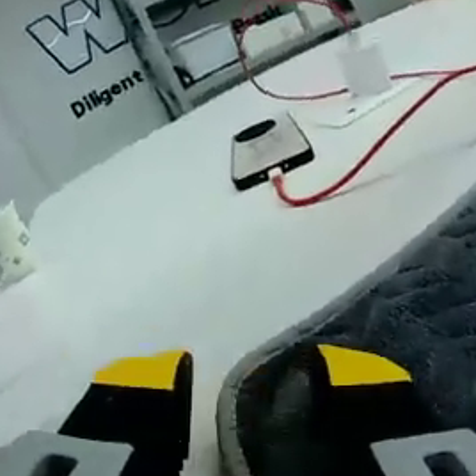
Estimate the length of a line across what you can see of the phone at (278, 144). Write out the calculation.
Actual size ≈ 8.0 cm
Opposite edges: (231, 165), (304, 133)
Apparent size = √((304 − 231)² + (165 − 133)²) = 80 px
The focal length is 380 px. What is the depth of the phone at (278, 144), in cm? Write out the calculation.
Depth = focal length × actual size / apparent size = 380 × 8.0 / 80 = 38.0 cm
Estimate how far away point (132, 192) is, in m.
0.50
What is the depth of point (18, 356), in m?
0.24
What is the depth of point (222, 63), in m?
2.24
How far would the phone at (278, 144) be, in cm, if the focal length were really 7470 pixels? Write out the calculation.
Depth = focal length × actual size / apparent size = 7470 × 8.0 / 80 = 747.0 cm
